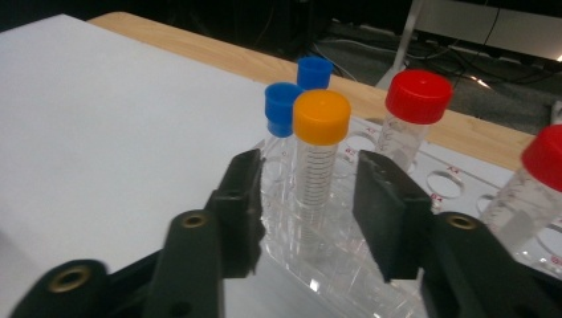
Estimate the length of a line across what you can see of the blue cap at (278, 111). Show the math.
Real span ≈ 2.3 cm
Endpoints: (273, 134), (286, 82)
Span in pixels = √((286 − 273)² + (134 − 82)²) = 54 px
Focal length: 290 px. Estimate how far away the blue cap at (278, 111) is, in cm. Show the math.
Distance = focal length × real span ÷ span in pixels = 290 × 2.3 ÷ 54 = 12.4 cm
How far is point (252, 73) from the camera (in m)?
0.395
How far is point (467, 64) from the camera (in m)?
1.640
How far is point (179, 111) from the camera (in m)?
0.300
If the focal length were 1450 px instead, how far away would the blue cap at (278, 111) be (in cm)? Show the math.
Distance = focal length × real span ÷ span in pixels = 1450 × 2.3 ÷ 54 = 61.8 cm
